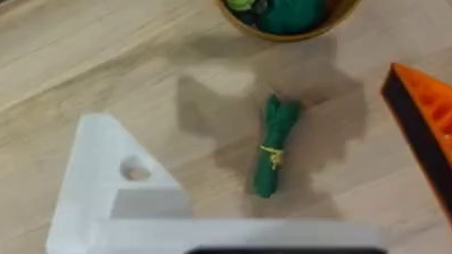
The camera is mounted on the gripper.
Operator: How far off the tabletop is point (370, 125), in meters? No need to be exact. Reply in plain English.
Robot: Measured up from the tabletop, point (370, 125) is at 0.00 metres.
